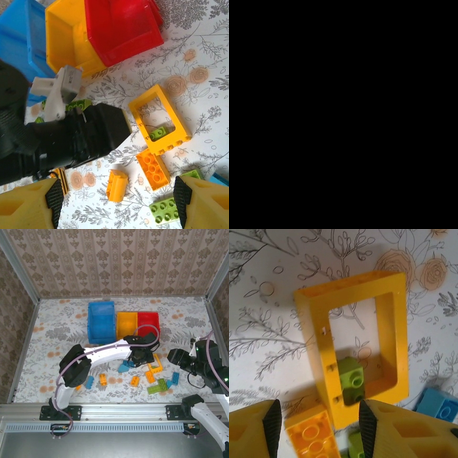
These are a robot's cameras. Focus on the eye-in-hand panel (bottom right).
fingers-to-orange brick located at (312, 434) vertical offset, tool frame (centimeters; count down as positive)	6
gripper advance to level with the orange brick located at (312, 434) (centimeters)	4
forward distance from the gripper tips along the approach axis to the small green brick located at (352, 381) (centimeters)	5
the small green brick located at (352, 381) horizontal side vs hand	right
